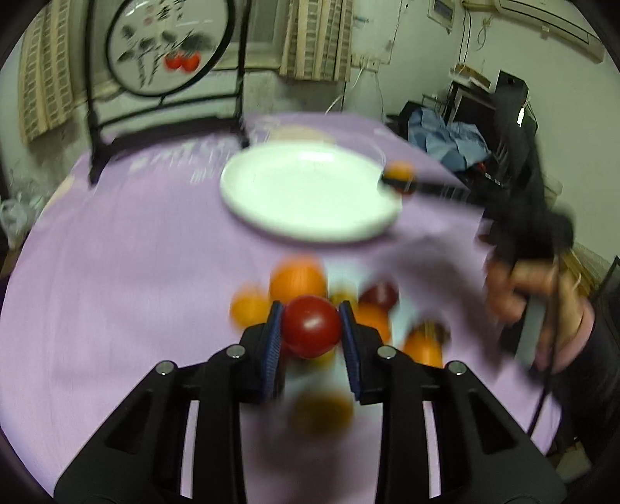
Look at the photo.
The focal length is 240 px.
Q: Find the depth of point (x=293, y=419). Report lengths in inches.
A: 5.5 in
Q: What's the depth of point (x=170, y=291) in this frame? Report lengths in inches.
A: 7.9 in
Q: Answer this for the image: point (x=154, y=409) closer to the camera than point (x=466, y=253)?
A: Yep
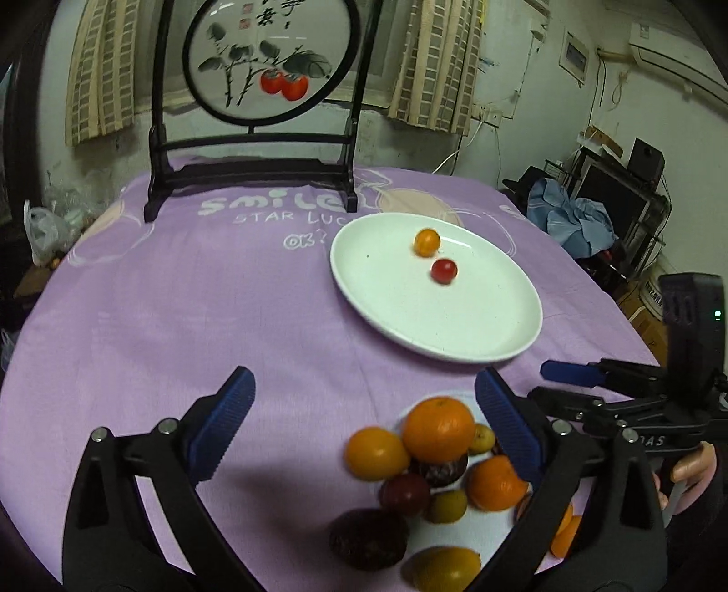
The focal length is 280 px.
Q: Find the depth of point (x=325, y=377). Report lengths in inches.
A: 8.4 in
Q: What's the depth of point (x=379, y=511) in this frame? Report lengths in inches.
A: 5.0 in
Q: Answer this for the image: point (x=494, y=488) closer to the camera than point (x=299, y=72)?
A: Yep
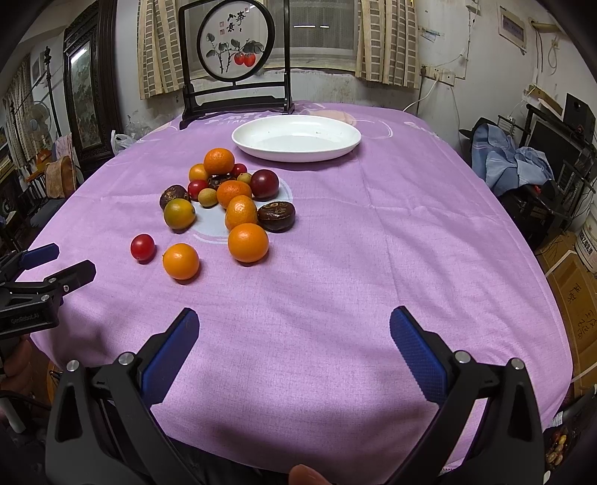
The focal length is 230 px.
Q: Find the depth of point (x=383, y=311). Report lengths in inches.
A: 6.8 in
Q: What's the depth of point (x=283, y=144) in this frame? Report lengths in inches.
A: 16.8 in
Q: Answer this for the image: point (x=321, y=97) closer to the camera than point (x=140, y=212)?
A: Nope
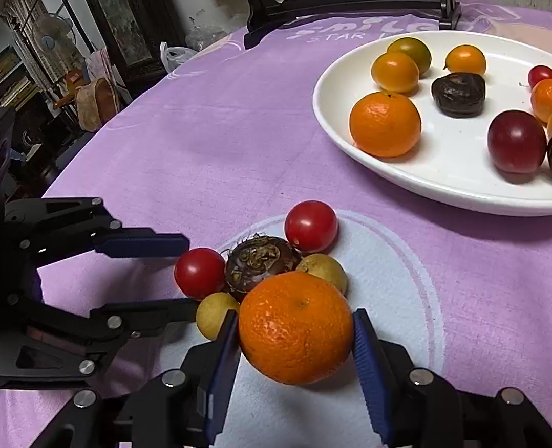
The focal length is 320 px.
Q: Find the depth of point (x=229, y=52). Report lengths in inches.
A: 19.7 in
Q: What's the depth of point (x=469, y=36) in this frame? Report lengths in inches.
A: 9.3 in
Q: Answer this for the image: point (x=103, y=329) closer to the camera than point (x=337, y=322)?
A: Nope
